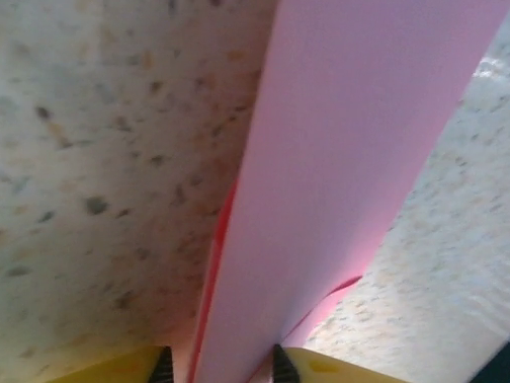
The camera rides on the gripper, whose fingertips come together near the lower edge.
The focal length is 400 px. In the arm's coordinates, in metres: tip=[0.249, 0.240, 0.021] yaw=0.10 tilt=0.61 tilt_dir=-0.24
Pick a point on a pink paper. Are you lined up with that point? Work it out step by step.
Pink paper: pixel (374, 53)
Spot straight below the gripper: (222, 364)
Gap right in the image ≈ 0.041 m
Gap up in the image ≈ 0.062 m
Image right, in the arm's axes = (cos(yaw), sin(yaw)) = (cos(0.10), sin(0.10)) = (0.995, 0.100)
Image up, in the arm's axes = (-sin(yaw), cos(yaw)) = (-0.100, 0.995)
Move = gap right * image right + gap up * image up = 0.041 * (0.995, 0.100) + 0.062 * (-0.100, 0.995) = (0.035, 0.066) m
Goal = tip + move = (0.249, 0.240) + (0.035, 0.066) = (0.284, 0.306) m
Distance to move = sqrt(0.035^2 + 0.066^2) = 0.075 m
Lined up (within 0.02 m)? 0.075 >= 0.02, so no
